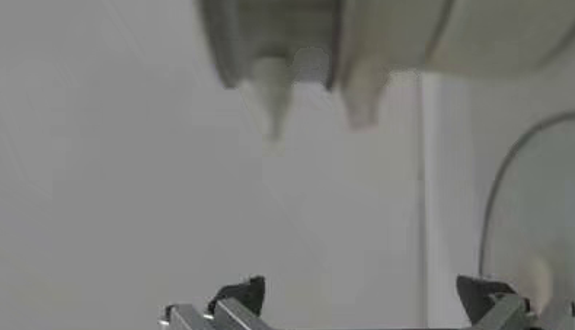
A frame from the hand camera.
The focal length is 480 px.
how far between the spot at (414, 45) and the spot at (401, 172)
Measure in m. A rough figure will do. Format: JSON
Answer:
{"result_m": 0.37}
how far between the spot at (377, 105) and the spot at (523, 131)
Measure in m. A rough figure will do. Format: JSON
Answer:
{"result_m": 0.13}
how far between the spot at (264, 157) and the spot at (303, 204)
Measure in m. A rough figure will do. Format: JSON
Answer:
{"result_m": 0.08}
